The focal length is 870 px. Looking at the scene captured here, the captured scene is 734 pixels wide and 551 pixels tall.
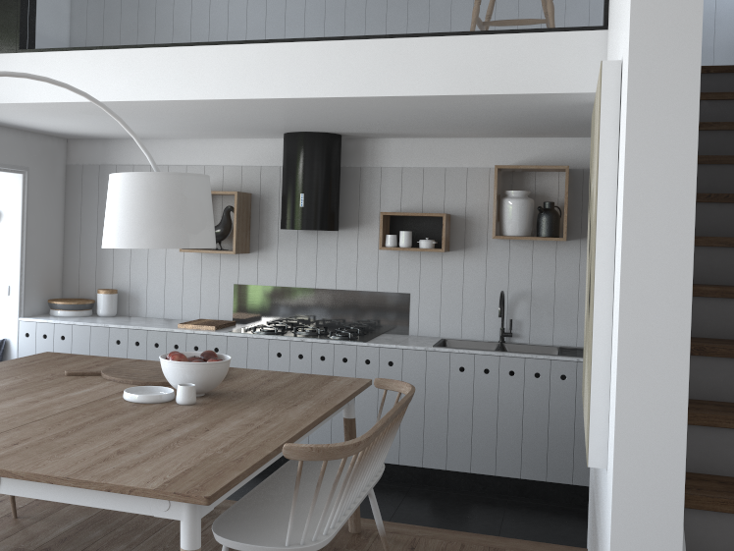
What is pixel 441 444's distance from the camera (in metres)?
5.64

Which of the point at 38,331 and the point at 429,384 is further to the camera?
the point at 38,331

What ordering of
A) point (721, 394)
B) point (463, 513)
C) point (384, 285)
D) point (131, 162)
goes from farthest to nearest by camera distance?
point (131, 162) → point (384, 285) → point (463, 513) → point (721, 394)

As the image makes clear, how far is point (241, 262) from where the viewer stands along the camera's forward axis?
256 inches

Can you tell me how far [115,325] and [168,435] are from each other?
10.9 feet

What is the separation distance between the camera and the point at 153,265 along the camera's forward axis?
667 cm

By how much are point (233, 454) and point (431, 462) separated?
9.96 feet

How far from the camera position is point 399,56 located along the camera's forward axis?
425 cm

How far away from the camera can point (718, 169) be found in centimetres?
413

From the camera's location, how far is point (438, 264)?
6.17 m

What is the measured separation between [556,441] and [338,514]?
9.09 feet

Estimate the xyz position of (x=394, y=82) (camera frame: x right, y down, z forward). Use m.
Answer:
(0.13, -0.95, 4.26)

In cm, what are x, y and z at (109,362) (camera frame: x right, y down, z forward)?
(-135, 46, 448)

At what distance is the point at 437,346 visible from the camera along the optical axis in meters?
5.71

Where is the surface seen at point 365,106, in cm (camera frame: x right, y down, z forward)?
(-1, -91, 464)

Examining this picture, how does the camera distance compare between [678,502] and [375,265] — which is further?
[375,265]

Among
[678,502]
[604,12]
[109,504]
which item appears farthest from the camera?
[604,12]

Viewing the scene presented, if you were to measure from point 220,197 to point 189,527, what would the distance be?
170 inches

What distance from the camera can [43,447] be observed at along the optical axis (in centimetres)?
277

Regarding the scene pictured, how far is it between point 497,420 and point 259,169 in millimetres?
2503

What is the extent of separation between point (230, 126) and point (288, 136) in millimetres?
475

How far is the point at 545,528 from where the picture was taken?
500 cm
